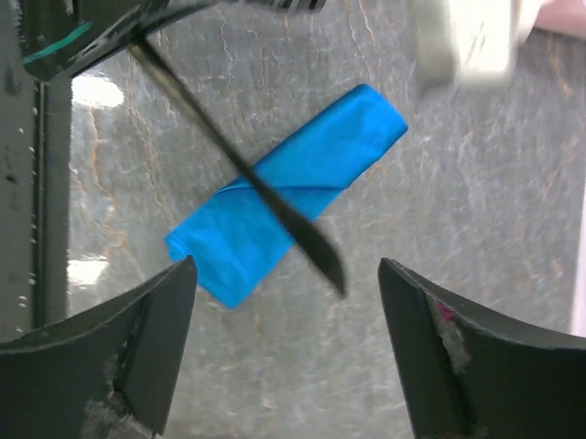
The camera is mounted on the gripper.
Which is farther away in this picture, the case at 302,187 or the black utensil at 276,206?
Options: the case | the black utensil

the case

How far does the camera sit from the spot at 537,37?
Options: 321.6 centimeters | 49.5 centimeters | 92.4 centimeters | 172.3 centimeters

49.5 centimeters

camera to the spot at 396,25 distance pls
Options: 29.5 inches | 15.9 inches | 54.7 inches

15.9 inches

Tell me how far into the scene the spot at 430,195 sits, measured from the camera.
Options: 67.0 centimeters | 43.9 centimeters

43.9 centimeters

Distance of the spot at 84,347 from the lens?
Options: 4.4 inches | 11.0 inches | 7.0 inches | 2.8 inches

2.8 inches

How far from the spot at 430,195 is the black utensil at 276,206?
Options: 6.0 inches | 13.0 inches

13.0 inches

